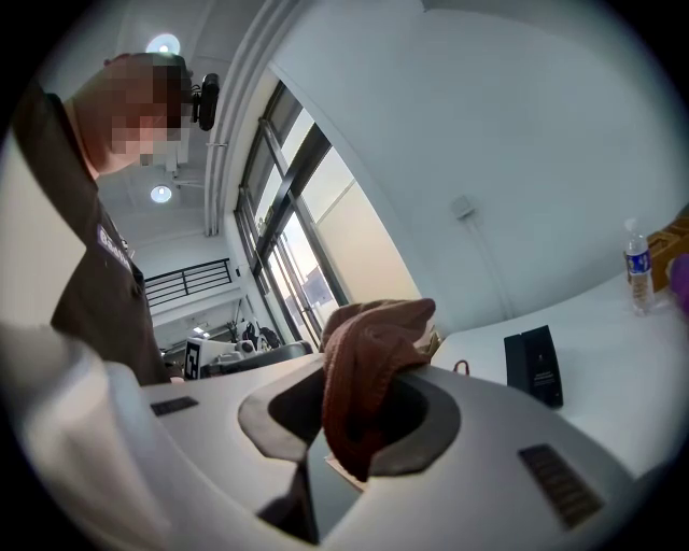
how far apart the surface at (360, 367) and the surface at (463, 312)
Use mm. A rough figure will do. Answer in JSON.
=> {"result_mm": 831}
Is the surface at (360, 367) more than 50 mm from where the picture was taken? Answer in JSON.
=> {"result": true}
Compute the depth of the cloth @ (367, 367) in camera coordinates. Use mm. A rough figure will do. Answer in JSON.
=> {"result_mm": 75}
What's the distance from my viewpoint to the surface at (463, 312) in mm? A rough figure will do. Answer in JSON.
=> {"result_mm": 683}
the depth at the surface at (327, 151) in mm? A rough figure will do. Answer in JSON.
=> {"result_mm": 1429}
